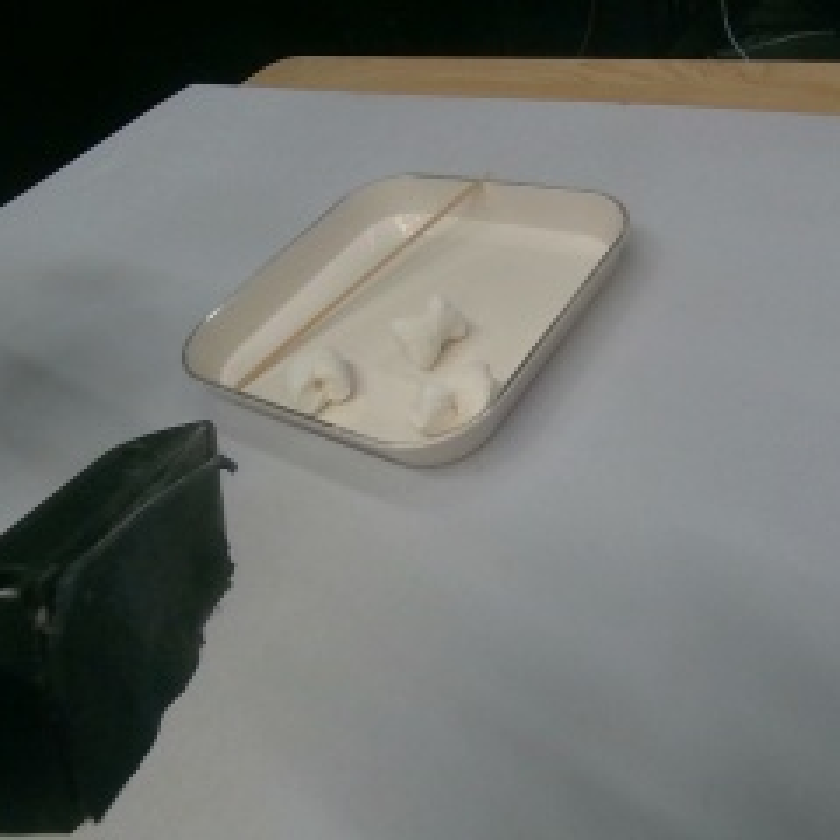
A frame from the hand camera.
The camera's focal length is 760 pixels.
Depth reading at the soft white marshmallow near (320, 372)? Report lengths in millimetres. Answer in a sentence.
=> The camera is 286 mm from the soft white marshmallow near (320, 372).
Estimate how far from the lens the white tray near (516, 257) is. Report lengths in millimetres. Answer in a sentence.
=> It's roughly 326 mm from the lens.
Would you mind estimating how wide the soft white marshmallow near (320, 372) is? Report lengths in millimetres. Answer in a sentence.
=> I'd say 23 mm.
